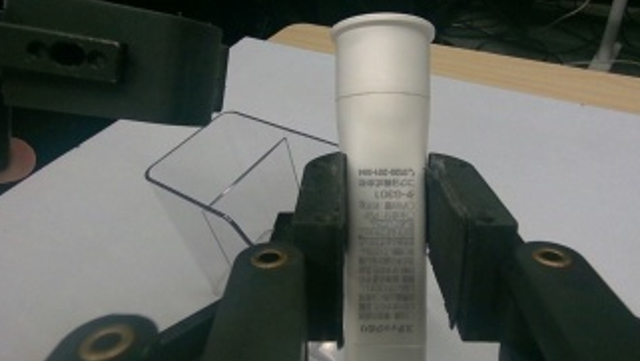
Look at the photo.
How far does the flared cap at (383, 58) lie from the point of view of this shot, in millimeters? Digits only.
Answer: 83
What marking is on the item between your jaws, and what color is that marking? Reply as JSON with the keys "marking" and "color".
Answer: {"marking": "printed text", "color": "dark grey"}
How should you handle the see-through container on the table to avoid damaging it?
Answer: Grip it gently by its walls, since the clear material looks thin and could crack or scratch if squeezed hard.
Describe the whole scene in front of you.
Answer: A dark gripper is holding a white glue-stick-like tube with Japanese printing on it upright between its two jaws. Behind it, a clear open container stands on a white surface, with a light wooden edge and a dark, cluttered background further back. Another dark piece of equipment juts in from the upper left.
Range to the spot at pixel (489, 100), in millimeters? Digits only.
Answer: 378
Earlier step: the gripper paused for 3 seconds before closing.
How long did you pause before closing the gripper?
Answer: 3 seconds
